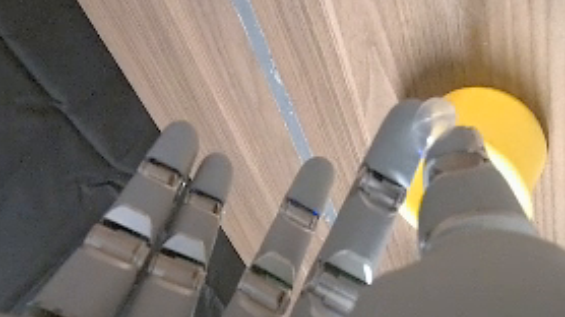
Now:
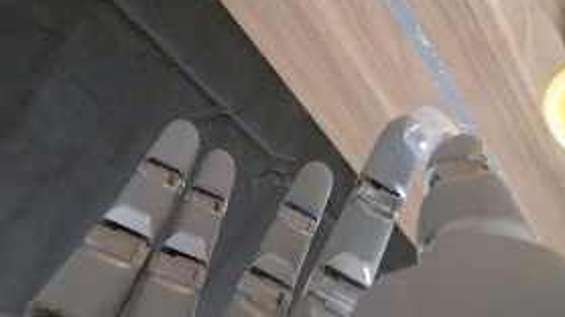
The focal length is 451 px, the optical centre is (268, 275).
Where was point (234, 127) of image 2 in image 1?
[67, 125]
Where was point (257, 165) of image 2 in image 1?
[93, 175]
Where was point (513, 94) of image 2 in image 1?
[354, 150]
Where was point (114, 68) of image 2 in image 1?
out of view
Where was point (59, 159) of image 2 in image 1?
out of view
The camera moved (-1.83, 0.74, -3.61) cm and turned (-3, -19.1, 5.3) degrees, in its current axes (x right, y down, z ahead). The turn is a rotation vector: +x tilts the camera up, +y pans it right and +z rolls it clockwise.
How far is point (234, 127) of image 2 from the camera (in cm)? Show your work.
Same point in image 1: (67, 125)
Lens distortion: small, but non-square pixels can throw off triangulation
Estimated depth ≈ 59.1 cm
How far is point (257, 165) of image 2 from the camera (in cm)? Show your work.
Same point in image 1: (93, 175)
Lens distortion: small, but non-square pixels can throw off triangulation
Estimated depth ≈ 61.8 cm
